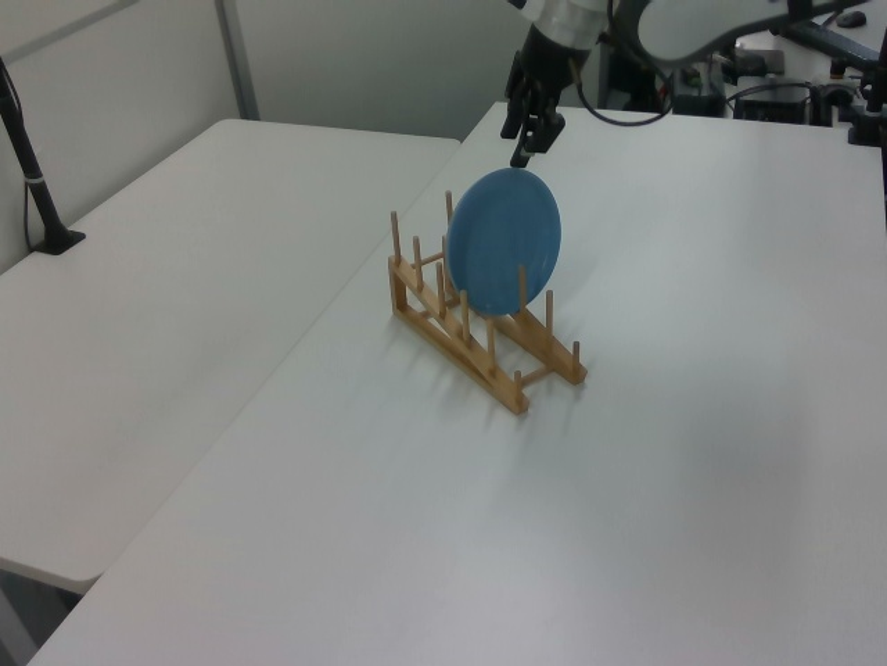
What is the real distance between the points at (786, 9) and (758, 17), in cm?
2.5
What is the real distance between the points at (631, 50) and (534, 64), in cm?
14.5
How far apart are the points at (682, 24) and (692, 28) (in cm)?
1.0
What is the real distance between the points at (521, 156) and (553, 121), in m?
0.081
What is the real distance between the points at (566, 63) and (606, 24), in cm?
6.0
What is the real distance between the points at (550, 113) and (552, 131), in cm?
2.1
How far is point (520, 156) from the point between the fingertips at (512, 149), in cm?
4.4
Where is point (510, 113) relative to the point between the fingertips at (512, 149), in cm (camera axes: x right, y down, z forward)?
-0.3, -4.3, -1.4
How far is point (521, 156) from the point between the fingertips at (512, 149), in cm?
4.6
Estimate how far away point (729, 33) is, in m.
0.807
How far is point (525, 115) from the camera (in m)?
1.019
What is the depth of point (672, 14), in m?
0.793
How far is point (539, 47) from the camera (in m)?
0.953
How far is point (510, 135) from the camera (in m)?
1.112
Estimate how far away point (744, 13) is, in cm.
79.0
